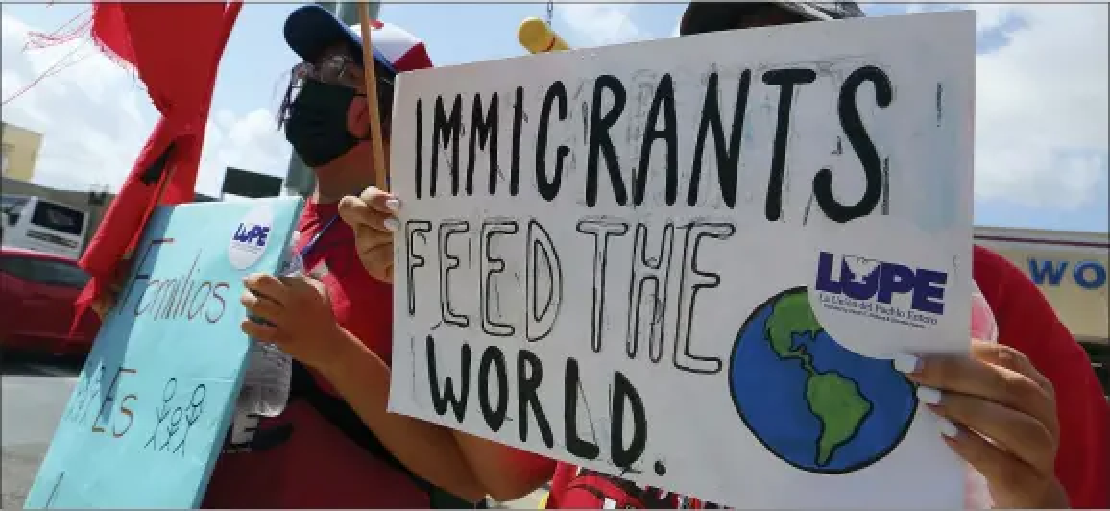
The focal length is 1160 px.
Find the distance between the black face mask seen at (321, 121) and the camera. Answer in metres. -> Roughly 1.4 m.
